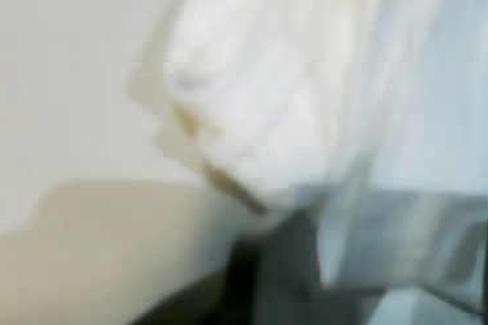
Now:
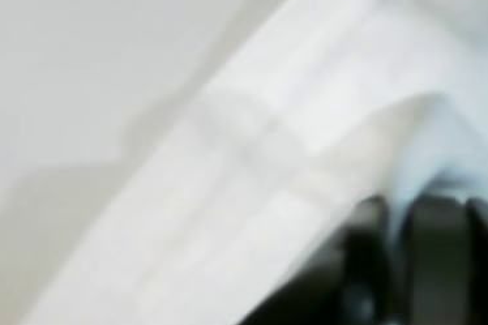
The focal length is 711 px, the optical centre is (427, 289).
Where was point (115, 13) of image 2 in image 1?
out of view
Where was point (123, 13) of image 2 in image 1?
out of view
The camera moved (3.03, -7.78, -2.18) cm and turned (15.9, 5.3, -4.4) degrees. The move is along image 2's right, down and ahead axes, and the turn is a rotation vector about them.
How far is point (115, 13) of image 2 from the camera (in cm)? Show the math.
Same point in image 1: out of view, so can't triangulate
Estimated depth ~ 14.6 cm
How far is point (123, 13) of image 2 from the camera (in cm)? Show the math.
Same point in image 1: out of view, so can't triangulate
Estimated depth ~ 14.7 cm
